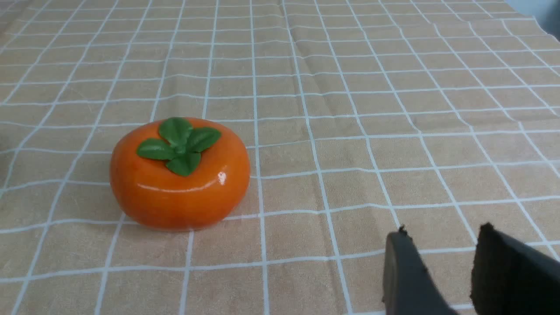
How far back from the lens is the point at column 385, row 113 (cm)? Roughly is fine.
38 centimetres
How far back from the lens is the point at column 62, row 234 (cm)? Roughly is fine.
27 centimetres
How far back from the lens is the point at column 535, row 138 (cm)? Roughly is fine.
36 centimetres
